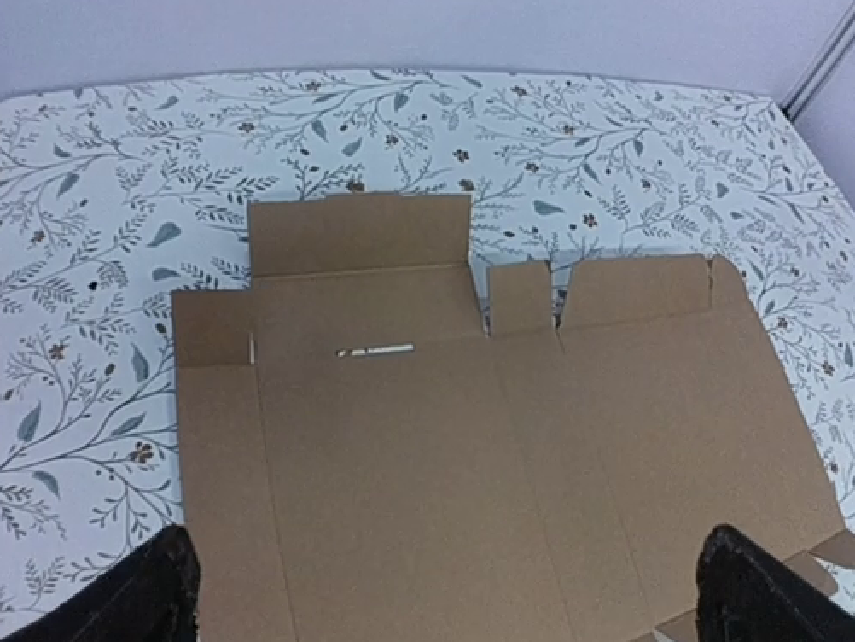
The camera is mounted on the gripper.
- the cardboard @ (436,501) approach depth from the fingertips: 21.4 centimetres.
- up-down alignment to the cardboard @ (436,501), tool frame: 21.5 centimetres down.
